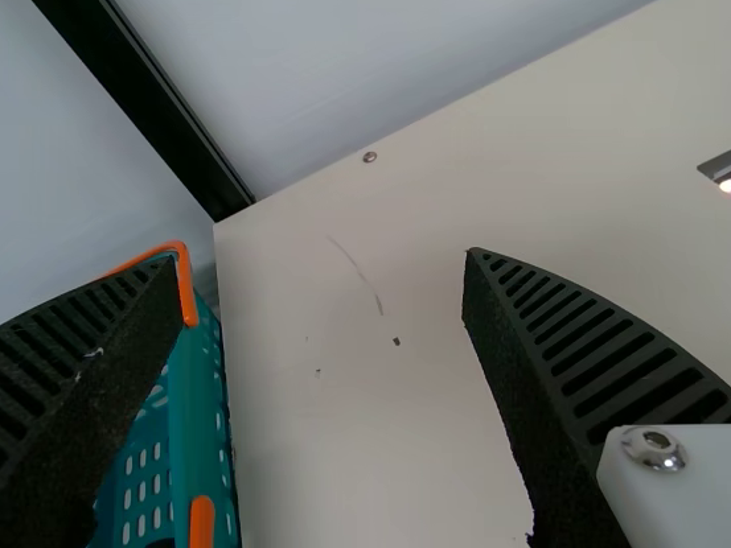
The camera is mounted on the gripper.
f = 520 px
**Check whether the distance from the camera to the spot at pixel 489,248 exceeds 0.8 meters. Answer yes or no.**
No.

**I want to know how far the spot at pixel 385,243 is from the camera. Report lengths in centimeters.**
I'd estimate 40 centimeters.

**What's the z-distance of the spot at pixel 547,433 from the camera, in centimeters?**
Around 9 centimeters.

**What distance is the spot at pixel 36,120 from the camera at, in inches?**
17 inches.

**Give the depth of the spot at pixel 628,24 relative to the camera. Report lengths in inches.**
Its depth is about 18 inches.

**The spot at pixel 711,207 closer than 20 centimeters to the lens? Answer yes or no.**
No.

